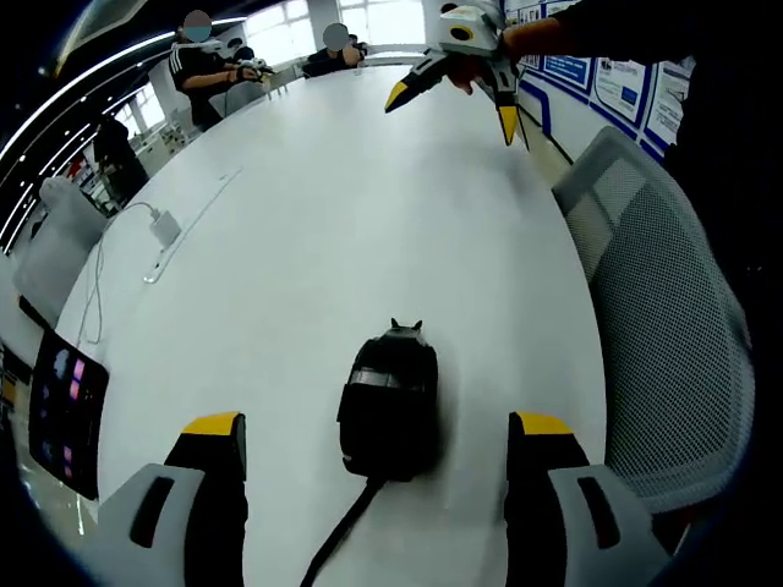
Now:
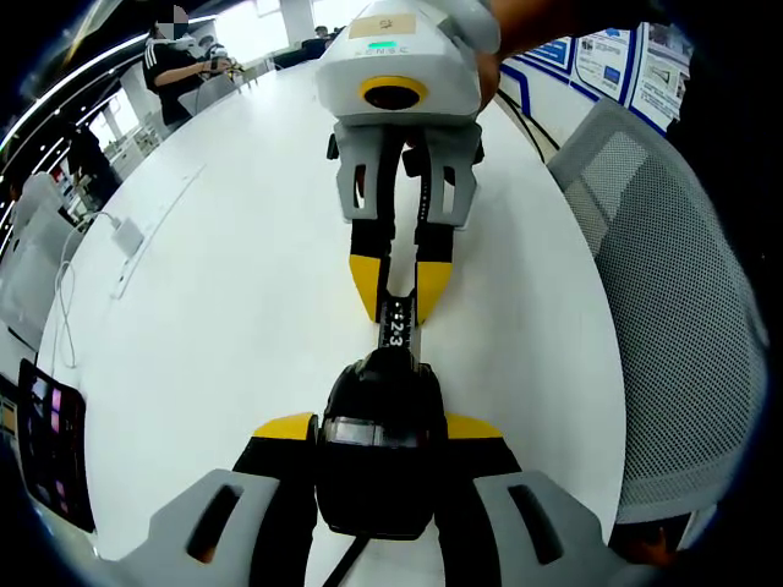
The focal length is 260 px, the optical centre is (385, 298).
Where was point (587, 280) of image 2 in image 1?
[577, 288]
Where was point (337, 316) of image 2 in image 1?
[360, 302]
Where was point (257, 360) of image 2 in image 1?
[290, 333]
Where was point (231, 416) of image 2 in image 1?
[262, 379]
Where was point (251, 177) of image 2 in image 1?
[287, 182]
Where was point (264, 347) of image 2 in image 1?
[297, 324]
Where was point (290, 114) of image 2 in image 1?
[322, 124]
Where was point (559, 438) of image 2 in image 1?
hidden
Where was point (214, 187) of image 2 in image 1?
[252, 187]
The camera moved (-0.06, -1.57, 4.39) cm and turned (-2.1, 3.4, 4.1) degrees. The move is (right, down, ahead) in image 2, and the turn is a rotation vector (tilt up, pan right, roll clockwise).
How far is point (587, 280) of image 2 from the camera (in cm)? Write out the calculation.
In image 1: (577, 288)
Lens distortion: too large to triangulate
Depth by eye ~ 19.2 cm
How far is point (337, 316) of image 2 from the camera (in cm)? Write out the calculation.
In image 1: (360, 302)
Lens distortion: small
With the camera's turn undone = (360, 302) rotated by (2.1, -3.4, -4.1) degrees = (344, 295)
Shift in y = 295 - 316 = -21 px
Pixels from centre = 295 - 298 = -3 px
Depth = (focal length * move down - pixels from centre * move ahead) / shift = (260 * (-1.57) - (-3) * 4.39) / (-21) = (-408.2 - (-13.17)) / (-21) = -395.03 / (-21) = 18.8 cm
